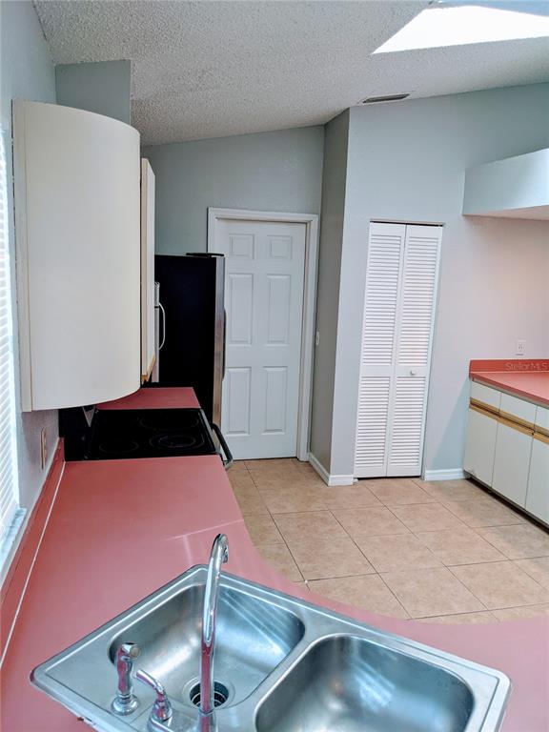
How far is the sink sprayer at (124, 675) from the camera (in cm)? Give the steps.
Edge pixels: (125, 643), (124, 715)
Physical size ~ 13.2 cm
Size in the image = sqrt((125 - 124)**2 + (715 - 643)**2) = 72 px
Focal length ~ 570 px
Distance = focal length * physical size / size in the image = 570 * 13.2 / 72 = 104.5 cm
